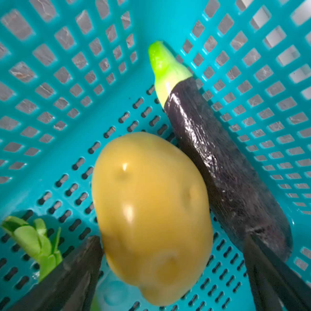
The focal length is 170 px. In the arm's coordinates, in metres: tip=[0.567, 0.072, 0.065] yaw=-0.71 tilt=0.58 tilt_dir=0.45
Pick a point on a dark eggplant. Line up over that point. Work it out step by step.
Dark eggplant: at (223, 166)
Going straight down, the gripper lands at: (169, 248)
Offset right in the picture ~ 0.038 m
Offset up in the picture ~ 0.040 m
Picture right, in the arm's axes = (cos(yaw), sin(yaw)) = (cos(-0.71), sin(-0.71)) = (0.758, -0.652)
Picture up, in the arm's axes = (-sin(yaw), cos(yaw)) = (0.652, 0.758)
Move = offset right * picture right + offset up * picture up = 0.038 * (0.758, -0.652) + 0.040 * (0.652, 0.758) = (0.055, 0.006) m
New position = tip + move = (0.567, 0.072) + (0.055, 0.006) = (0.622, 0.078) m
Length of the move = sqrt(0.055**2 + 0.006**2) = 0.055 m
Lined up already (within 0.02 m)? 0.055 >= 0.02, so no
